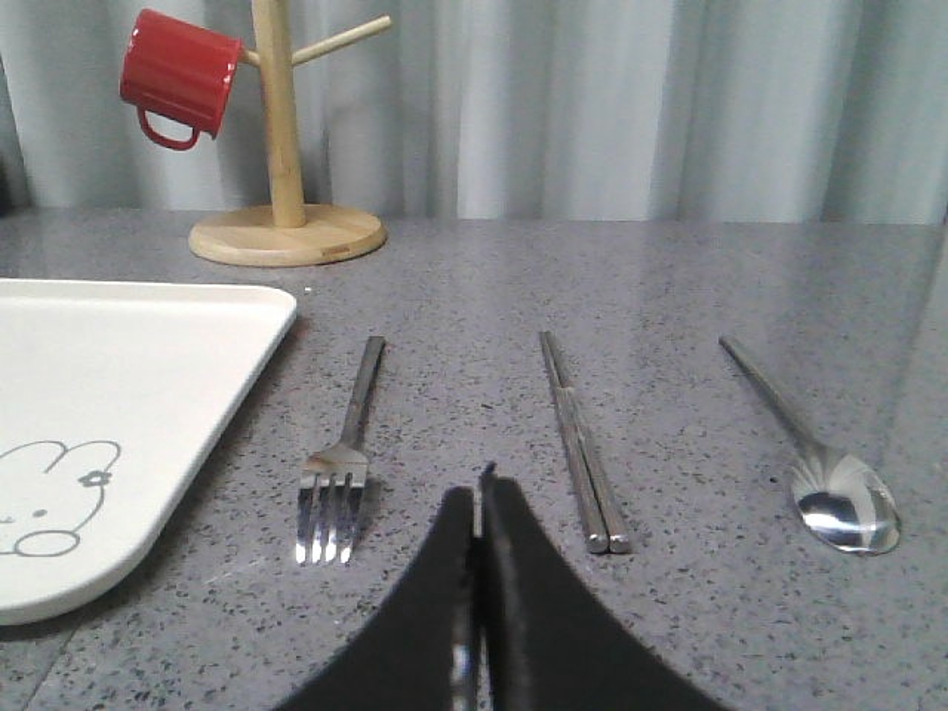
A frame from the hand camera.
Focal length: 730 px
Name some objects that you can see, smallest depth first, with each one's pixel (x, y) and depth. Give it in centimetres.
1. silver fork: [334, 477], 26.6 cm
2. silver spoon: [837, 496], 28.0 cm
3. white tray: [114, 397], 34.2 cm
4. red mug: [177, 68], 49.6 cm
5. wooden mug holder: [288, 231], 56.6 cm

